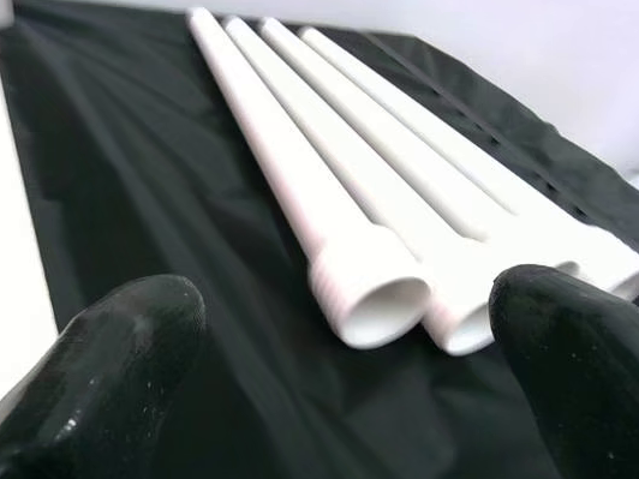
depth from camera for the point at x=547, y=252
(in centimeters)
approx. 26 centimeters

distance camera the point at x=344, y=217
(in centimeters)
approx. 25 centimeters

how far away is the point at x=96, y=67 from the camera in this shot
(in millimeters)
approx. 388 millimeters

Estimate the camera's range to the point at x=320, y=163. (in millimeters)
approx. 298 millimeters

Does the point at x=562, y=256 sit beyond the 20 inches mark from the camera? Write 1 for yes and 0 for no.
0

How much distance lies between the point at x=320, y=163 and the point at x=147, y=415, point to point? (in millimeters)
approx. 239 millimeters

